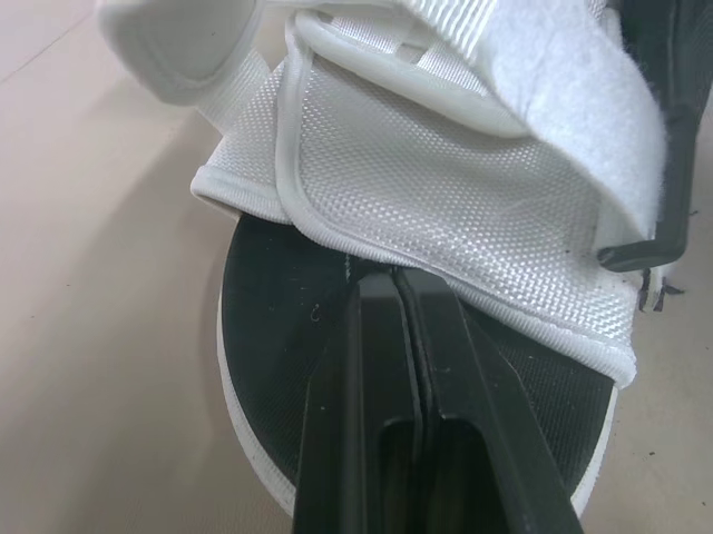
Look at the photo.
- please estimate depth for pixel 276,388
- 9.3 cm
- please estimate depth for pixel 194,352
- 10.3 cm
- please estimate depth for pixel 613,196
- 7.5 cm
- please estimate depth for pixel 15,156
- 16.1 cm
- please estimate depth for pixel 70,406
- 9.7 cm
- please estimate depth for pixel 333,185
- 9.7 cm
